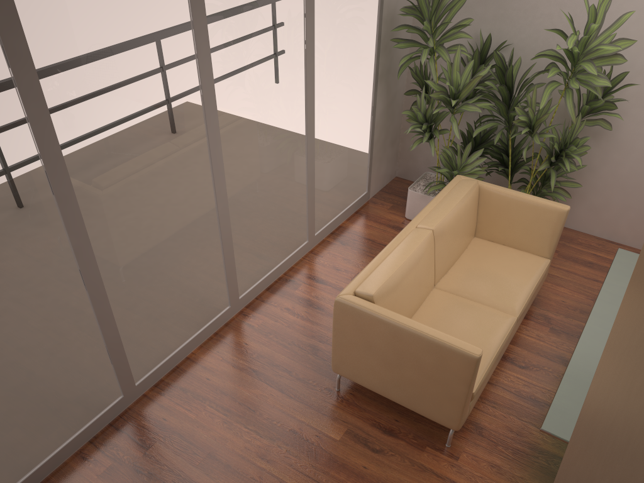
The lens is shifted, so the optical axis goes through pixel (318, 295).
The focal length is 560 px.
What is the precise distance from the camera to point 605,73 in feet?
13.6

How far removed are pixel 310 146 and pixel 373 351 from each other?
1.82 m

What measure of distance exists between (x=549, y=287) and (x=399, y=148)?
215cm

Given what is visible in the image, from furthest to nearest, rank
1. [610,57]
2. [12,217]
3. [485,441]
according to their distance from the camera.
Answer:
1. [610,57]
2. [485,441]
3. [12,217]

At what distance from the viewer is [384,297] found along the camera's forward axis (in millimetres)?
3198

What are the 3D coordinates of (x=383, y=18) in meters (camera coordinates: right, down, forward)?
(0.54, -2.24, 4.50)

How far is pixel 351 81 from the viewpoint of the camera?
173 inches

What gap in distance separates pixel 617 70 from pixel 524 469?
10.3 ft

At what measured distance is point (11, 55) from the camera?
2.16 metres

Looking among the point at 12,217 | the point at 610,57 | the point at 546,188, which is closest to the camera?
the point at 12,217

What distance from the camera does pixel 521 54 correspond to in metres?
4.58

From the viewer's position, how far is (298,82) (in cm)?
382

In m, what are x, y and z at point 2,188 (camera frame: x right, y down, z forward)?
(-1.33, -0.45, 2.33)

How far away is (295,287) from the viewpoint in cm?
448

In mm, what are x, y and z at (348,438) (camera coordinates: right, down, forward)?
(183, 867, 3374)

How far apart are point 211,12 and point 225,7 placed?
0.36ft

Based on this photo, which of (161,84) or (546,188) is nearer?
(161,84)

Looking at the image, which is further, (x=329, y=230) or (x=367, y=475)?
(x=329, y=230)

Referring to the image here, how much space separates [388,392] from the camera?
3351mm

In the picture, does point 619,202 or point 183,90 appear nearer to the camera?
point 183,90

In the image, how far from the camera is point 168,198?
3.18m

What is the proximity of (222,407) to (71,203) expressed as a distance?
1.58 meters

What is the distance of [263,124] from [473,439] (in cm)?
241
